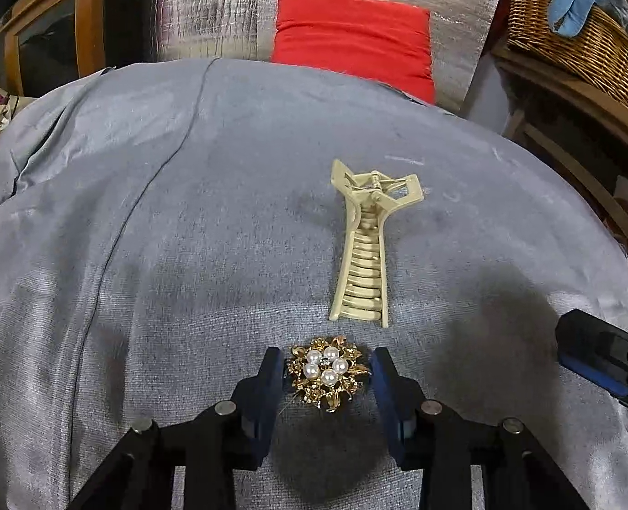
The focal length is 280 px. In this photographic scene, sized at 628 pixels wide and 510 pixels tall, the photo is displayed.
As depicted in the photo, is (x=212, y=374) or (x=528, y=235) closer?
(x=212, y=374)

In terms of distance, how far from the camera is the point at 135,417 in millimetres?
95

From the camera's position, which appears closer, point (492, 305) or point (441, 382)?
point (441, 382)

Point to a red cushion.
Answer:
[351, 38]

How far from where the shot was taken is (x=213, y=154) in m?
0.258

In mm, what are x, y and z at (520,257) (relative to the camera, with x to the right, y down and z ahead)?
(169, -2, 185)

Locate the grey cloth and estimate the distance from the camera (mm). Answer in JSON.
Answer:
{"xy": [141, 243], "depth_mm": 166}

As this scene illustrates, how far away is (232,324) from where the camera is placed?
0.134m

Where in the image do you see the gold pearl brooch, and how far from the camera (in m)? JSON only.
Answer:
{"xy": [325, 377], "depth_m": 0.111}

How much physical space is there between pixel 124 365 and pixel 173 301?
4.6cm

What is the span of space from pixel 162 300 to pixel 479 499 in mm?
193

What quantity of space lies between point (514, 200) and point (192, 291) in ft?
1.080

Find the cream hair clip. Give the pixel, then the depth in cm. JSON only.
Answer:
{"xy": [365, 253], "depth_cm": 15.6}

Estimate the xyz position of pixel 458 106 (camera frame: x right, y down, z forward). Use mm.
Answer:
(461, -503, 741)

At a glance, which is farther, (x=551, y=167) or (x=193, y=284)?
(x=551, y=167)

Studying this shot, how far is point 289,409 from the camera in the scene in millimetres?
107

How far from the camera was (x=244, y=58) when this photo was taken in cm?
66.2

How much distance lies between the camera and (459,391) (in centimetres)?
11.2

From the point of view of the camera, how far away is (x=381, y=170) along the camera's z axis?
0.824 ft

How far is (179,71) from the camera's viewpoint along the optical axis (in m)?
0.331

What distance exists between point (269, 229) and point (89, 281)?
12.8cm
